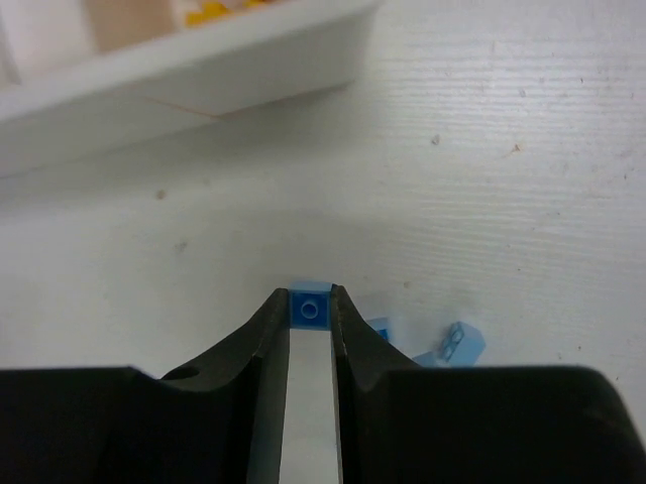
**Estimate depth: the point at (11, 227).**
About 20.8 cm from the camera.

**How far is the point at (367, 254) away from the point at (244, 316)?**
Roughly 6.8 cm.

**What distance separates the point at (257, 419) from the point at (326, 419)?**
Best guess: 14.0 cm.

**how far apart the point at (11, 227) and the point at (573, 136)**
roughly 27.2 cm

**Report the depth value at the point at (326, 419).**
I'd estimate 19.8 cm.

